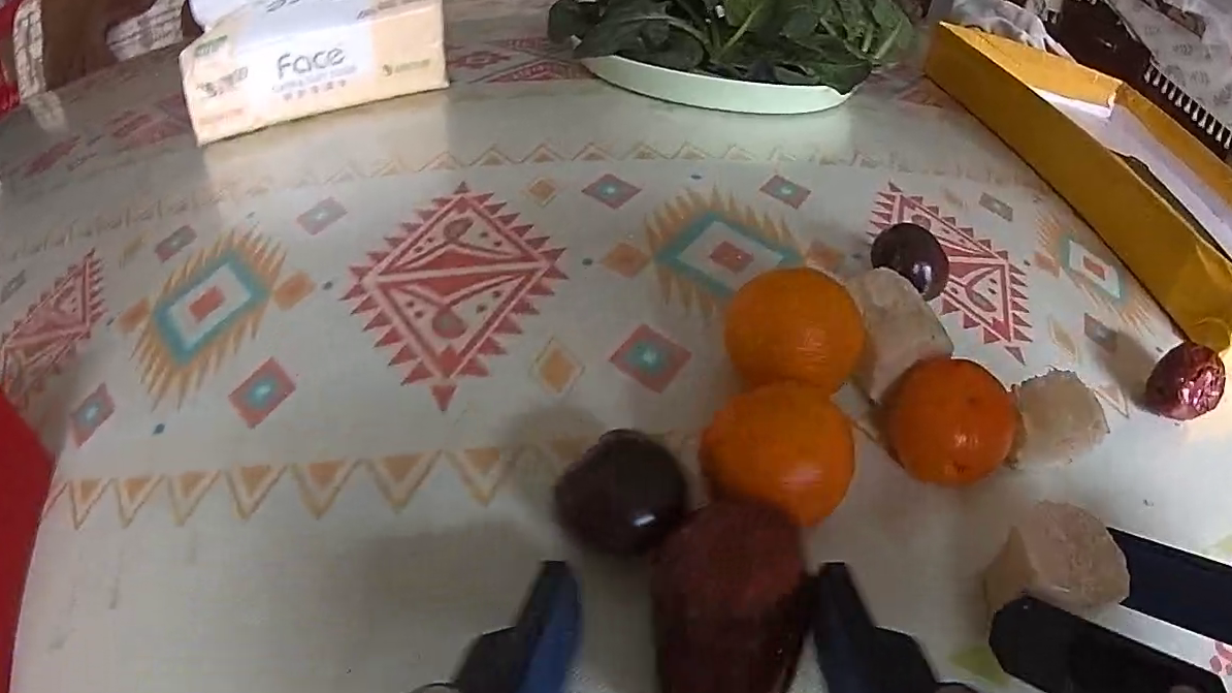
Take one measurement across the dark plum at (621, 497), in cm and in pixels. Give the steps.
True span ≈ 2.7 cm
Endpoints: (575, 544), (669, 450)
Span in pixels = √((669 - 575)² + (544 - 450)²) = 133 px
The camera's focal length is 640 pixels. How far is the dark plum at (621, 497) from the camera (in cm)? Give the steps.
Distance = focal length · true span / span in pixels = 640 · 2.7 / 133 = 13.0 cm
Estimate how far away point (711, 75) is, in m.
0.288
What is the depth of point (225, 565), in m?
0.117
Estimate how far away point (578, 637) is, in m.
0.120
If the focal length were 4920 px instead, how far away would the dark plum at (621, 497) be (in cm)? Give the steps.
Distance = focal length · true span / span in pixels = 4920 · 2.7 / 133 = 99.9 cm
